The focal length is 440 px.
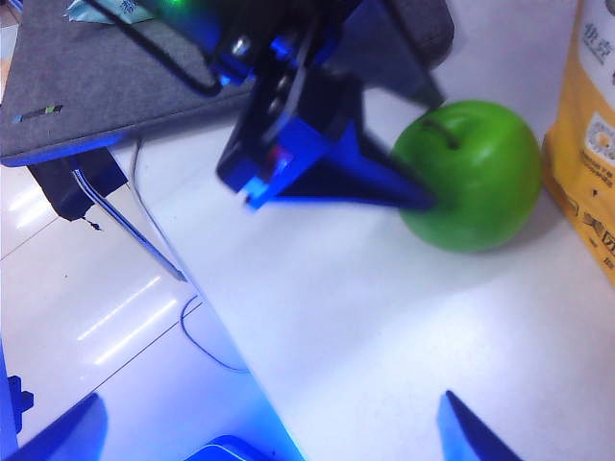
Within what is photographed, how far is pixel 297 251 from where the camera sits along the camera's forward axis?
30.0cm

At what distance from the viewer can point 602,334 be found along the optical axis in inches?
9.18

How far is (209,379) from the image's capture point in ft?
3.461

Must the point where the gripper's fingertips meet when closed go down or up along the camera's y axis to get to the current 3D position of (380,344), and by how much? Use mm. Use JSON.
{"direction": "down", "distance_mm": 31}

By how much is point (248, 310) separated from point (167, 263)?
84.3cm

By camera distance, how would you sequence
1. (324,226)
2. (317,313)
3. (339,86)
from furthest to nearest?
(324,226) > (317,313) > (339,86)

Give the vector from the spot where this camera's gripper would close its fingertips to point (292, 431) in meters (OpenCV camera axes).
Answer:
(-0.003, 0.076, 0.150)

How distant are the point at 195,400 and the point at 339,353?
2.945 ft

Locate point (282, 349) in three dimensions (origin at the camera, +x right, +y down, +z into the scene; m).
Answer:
(-0.019, 0.074, 0.270)

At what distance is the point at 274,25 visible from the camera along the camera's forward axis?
0.161m

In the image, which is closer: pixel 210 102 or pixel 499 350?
pixel 499 350

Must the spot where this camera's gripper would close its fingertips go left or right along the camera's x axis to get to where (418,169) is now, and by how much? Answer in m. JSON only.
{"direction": "right", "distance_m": 0.062}

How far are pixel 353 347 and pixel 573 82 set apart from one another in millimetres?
177

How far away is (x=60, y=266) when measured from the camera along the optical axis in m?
1.318

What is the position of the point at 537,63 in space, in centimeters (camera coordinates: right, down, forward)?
(16.7, -12.3, 32.7)

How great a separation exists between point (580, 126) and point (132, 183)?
0.317 metres

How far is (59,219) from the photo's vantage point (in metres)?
1.408

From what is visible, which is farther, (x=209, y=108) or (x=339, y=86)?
(x=209, y=108)

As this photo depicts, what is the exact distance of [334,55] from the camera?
0.236m

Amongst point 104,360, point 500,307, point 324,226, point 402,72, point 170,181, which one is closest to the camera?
point 402,72

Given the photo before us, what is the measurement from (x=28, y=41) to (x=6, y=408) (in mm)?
349

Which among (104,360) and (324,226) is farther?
(104,360)

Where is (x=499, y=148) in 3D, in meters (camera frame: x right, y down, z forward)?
(0.087, -0.038, 0.205)

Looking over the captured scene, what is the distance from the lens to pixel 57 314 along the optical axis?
4.063 feet

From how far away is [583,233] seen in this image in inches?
9.81

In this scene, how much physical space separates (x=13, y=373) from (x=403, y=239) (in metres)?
1.308

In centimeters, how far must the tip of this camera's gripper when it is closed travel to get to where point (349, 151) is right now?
9.8
